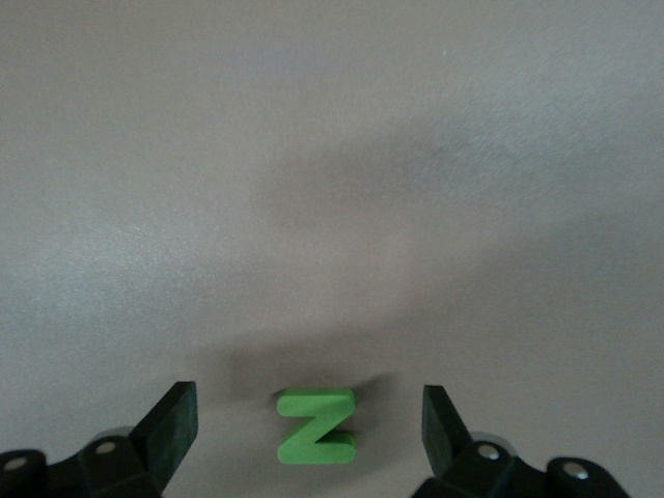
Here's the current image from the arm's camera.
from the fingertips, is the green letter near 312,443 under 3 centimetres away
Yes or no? Yes
